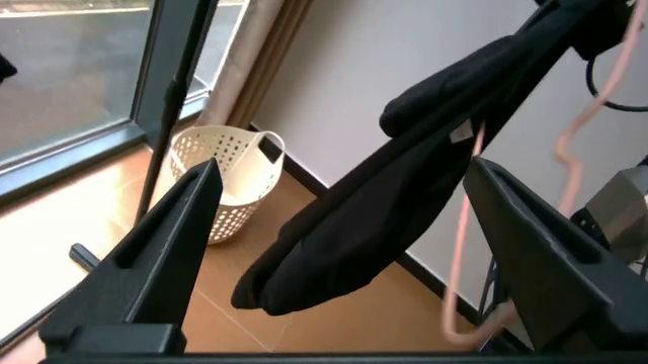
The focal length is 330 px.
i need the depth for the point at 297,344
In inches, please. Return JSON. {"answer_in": 46.7}
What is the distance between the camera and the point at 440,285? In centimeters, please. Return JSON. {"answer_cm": 165.4}
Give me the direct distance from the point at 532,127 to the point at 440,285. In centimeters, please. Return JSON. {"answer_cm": 88.1}
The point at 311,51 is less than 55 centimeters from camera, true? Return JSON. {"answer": false}
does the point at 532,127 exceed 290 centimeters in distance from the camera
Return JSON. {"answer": false}
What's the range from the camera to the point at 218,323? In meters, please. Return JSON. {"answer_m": 1.094}
